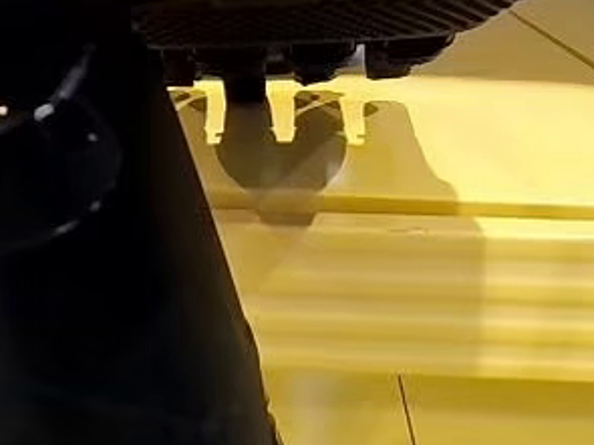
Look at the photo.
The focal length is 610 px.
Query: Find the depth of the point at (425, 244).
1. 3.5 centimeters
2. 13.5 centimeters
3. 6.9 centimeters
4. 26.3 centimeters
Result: 2
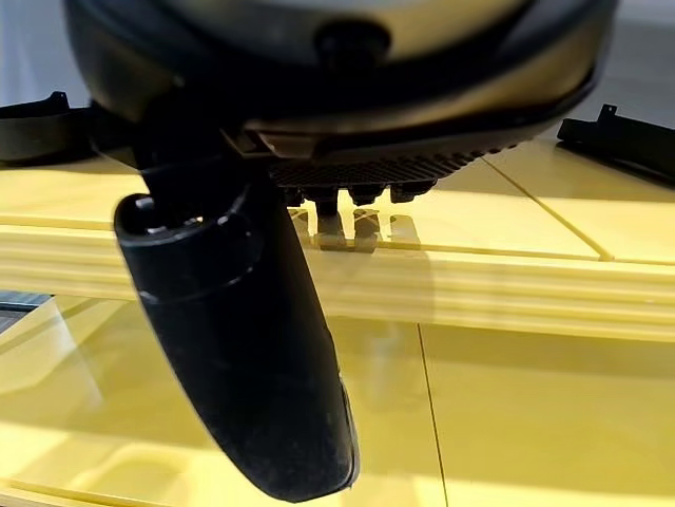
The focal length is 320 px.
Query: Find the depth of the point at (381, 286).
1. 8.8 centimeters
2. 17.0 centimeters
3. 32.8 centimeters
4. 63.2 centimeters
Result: 2
